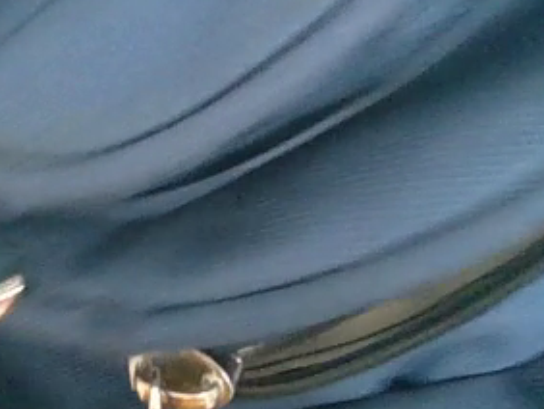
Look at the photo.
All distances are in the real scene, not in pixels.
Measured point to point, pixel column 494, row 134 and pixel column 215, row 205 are 3.9 cm apart.
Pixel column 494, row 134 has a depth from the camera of 10.7 cm.
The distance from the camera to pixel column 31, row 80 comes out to 9.7 cm.
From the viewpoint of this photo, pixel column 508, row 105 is 10.8 cm away.
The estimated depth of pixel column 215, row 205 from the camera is 11.0 cm.
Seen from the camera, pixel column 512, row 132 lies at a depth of 10.8 cm.
